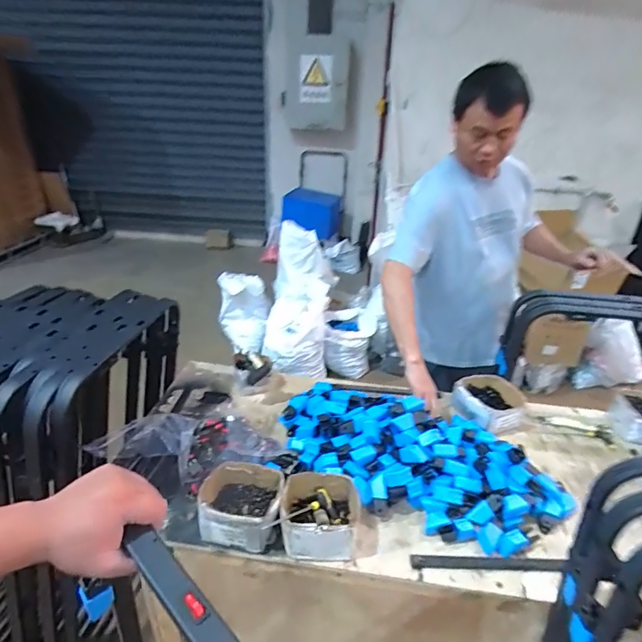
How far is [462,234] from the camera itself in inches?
51.39

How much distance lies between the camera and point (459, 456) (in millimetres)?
993

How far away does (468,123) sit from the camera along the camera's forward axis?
1134 millimetres

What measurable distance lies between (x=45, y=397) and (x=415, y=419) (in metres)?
0.777

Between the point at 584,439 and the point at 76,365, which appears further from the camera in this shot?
the point at 584,439

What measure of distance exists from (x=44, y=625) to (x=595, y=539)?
1.466 metres

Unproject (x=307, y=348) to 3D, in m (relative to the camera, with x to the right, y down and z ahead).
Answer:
(-0.075, 0.157, 2.491)

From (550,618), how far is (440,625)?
21.3 cm

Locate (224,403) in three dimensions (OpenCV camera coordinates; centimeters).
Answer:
(-25.9, 22.1, 118.0)

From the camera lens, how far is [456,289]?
1399 millimetres

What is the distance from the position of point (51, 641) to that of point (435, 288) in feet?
5.089

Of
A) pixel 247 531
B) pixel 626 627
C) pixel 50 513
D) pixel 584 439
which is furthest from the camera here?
pixel 584 439

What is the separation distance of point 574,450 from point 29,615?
158.8cm

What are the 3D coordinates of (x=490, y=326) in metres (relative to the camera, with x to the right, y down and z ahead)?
(0.565, 0.017, 1.463)

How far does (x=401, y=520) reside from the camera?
92.4cm

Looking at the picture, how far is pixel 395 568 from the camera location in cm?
82.2

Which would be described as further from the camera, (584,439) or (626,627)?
(584,439)

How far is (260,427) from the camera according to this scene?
1186mm

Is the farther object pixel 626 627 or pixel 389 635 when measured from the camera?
pixel 389 635

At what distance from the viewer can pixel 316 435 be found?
1.095 meters

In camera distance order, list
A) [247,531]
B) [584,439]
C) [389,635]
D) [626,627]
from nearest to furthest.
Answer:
[626,627] < [247,531] < [389,635] < [584,439]

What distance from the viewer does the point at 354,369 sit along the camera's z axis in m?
2.787

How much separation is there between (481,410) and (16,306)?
126.9 centimetres
